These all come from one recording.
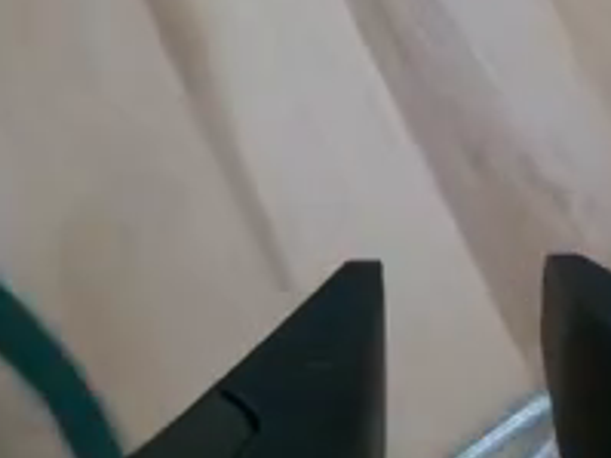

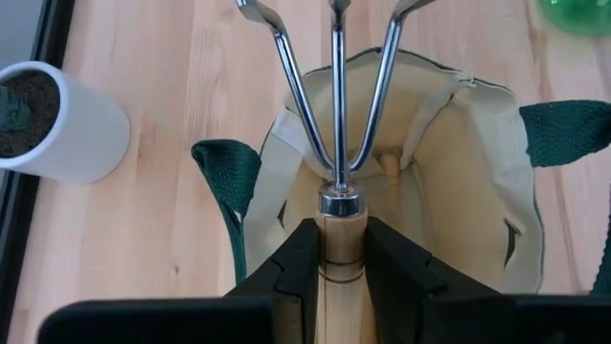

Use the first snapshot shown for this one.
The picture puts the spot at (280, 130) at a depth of 248mm.
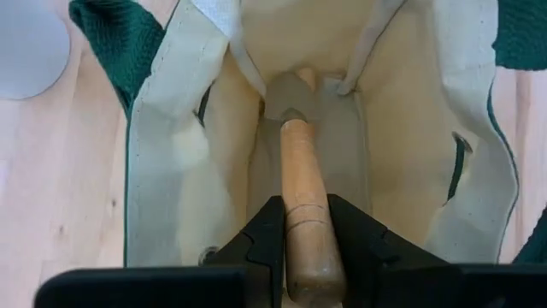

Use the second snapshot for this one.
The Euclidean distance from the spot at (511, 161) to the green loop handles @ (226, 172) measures 115mm.
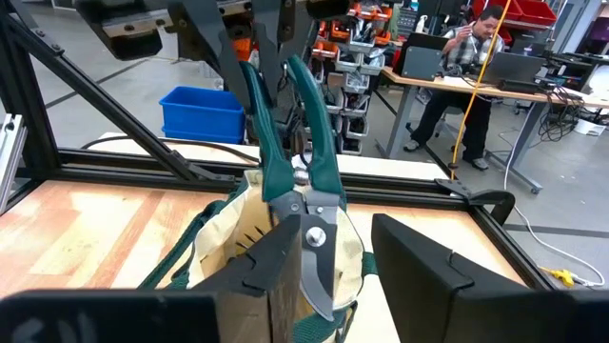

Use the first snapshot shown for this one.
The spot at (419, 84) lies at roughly 244mm from the camera.
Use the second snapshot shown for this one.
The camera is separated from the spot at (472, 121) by 137mm.
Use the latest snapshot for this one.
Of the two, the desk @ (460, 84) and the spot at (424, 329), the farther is the desk @ (460, 84).
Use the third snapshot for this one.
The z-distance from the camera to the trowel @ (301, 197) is 93mm.
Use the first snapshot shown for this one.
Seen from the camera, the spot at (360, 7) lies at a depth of 249mm.
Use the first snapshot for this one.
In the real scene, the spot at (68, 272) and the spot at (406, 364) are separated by 86mm, point to point.
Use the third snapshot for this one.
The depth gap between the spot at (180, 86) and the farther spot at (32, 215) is 135mm.
